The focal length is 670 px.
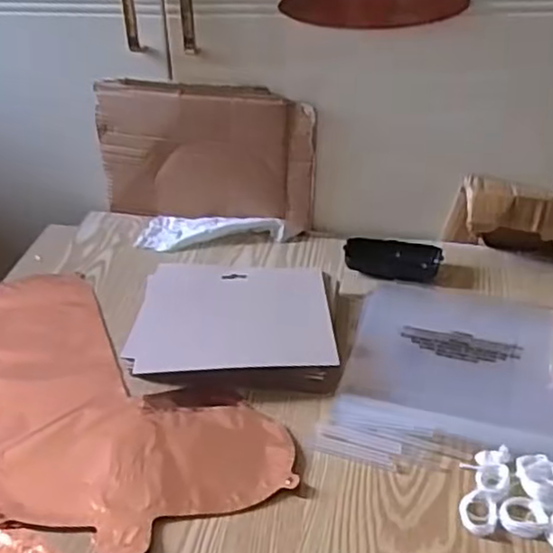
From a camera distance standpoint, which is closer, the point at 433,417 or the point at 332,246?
the point at 433,417

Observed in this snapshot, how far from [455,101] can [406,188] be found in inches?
4.64

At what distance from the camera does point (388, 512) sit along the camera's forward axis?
20.67 inches

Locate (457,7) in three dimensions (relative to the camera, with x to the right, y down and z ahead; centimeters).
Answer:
(19.2, -28.5, 74.8)

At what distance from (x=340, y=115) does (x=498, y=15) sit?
0.643ft

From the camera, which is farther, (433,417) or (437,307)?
(437,307)

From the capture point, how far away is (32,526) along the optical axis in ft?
1.68

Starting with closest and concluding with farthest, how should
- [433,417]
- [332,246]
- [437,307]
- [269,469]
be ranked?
[269,469] < [433,417] < [437,307] < [332,246]

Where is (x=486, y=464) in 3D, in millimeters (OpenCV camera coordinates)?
(174, 157, 558)

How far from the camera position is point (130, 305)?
2.515ft

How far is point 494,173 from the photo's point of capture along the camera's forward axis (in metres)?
0.83

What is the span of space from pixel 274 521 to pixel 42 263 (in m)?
0.48

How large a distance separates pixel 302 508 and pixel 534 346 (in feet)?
1.01

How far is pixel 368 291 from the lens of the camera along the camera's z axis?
0.78 metres

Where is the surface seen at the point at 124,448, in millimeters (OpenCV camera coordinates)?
(-134, 151, 576)

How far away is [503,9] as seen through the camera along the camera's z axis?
0.74 meters

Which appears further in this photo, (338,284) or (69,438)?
(338,284)

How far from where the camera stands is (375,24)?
2.531 feet

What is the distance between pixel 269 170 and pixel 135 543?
20.22 inches

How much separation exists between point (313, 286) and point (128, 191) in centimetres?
33.7

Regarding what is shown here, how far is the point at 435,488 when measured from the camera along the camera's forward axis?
545 mm

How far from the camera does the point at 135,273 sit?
0.82 metres

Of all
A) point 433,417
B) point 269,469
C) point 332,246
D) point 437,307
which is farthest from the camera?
point 332,246
